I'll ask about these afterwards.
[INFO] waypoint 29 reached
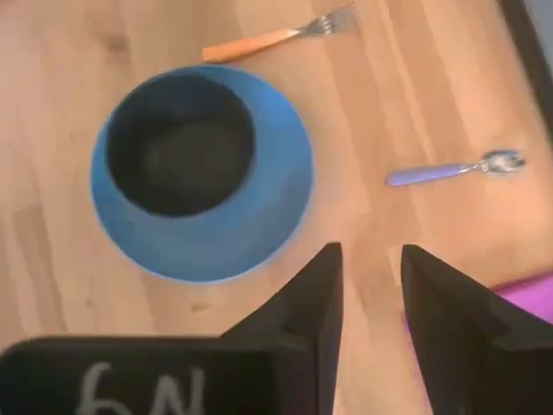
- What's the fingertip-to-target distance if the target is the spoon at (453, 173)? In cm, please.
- 38.1 centimeters
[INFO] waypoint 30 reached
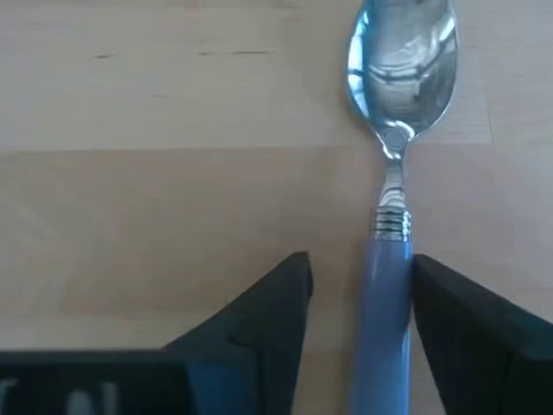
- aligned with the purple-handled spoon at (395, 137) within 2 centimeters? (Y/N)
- N
